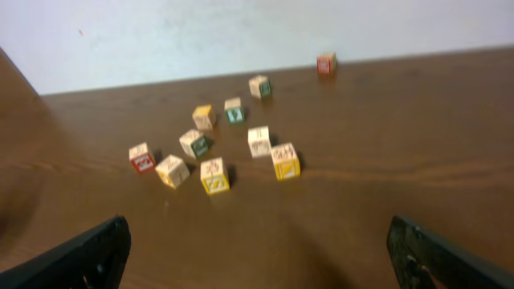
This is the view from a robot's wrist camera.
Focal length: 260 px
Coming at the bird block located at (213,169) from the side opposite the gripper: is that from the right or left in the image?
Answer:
left
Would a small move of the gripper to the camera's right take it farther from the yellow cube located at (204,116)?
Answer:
yes
